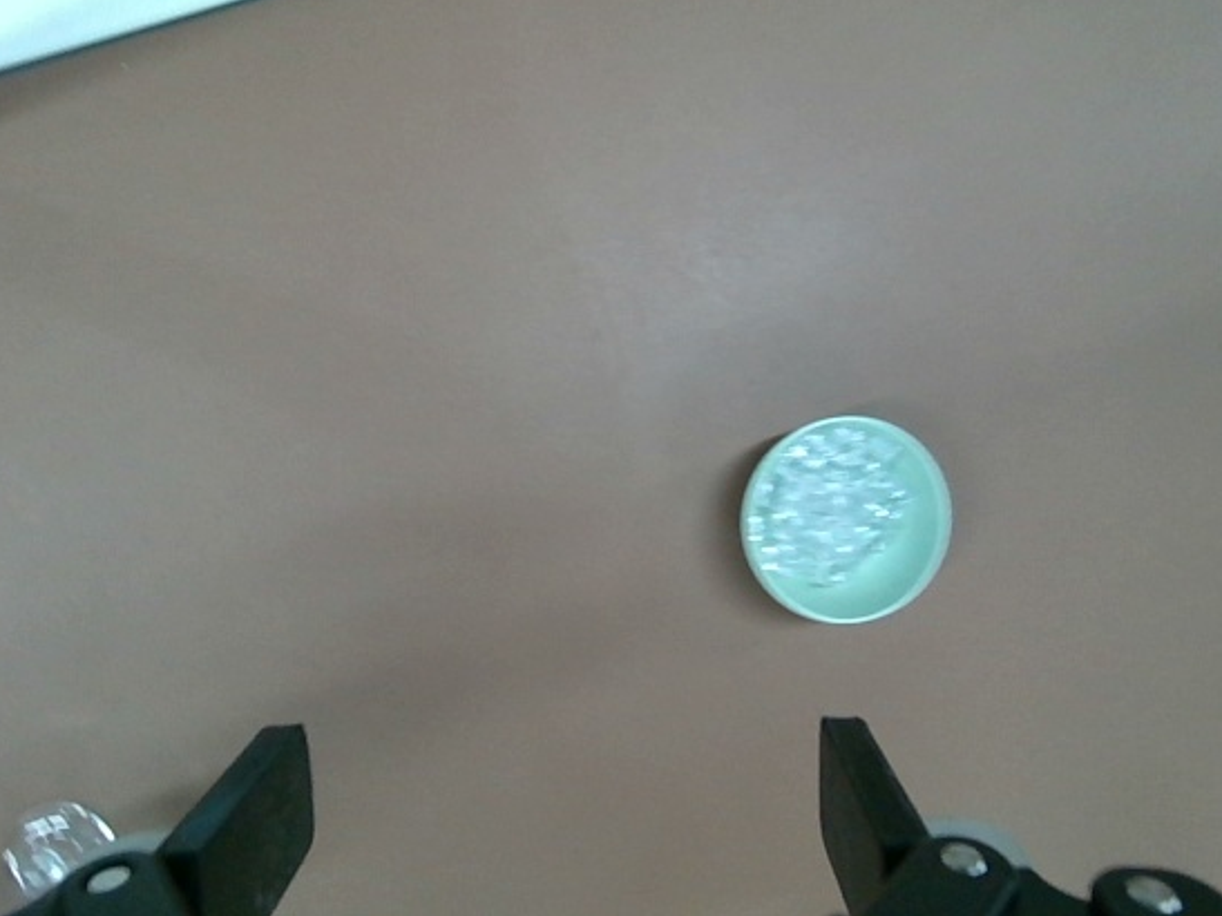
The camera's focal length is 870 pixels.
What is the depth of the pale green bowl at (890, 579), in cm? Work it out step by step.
Real size ≈ 13.8 cm
Edges: (845, 416), (845, 622)
Size in the image = 622 - 416 = 206 px
Depth = focal length · real size / size in the image = 870 · 13.8 / 206 = 58.3 cm
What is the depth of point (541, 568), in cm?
59.8
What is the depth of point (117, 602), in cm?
57.7
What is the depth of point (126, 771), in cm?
58.1
